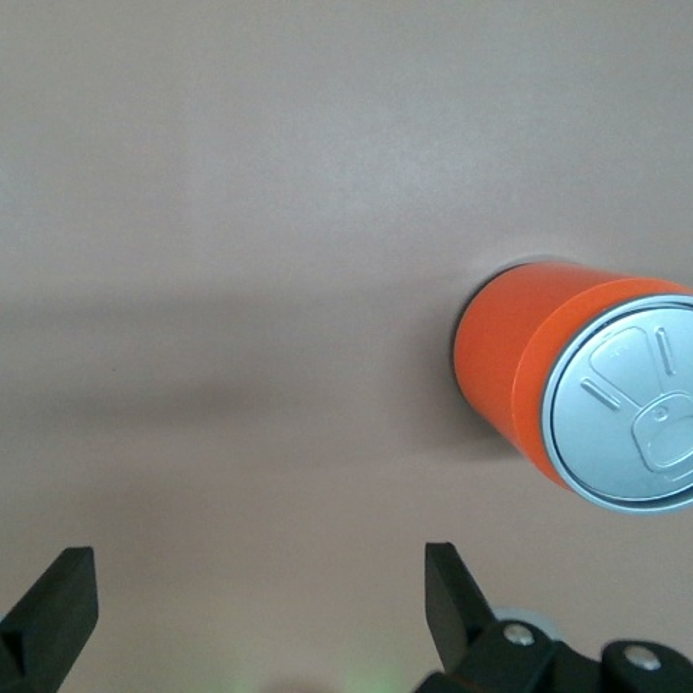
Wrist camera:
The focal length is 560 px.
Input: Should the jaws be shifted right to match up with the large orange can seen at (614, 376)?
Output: Yes.
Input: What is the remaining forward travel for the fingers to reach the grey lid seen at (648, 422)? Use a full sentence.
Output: Counting only the direction the gripper points, the grey lid seen at (648, 422) is ahead of the jaw tips by 230 millimeters.
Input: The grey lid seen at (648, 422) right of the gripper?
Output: Yes.
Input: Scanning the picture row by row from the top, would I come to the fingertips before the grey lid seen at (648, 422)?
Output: No.
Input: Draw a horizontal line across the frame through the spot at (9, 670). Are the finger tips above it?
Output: Yes.
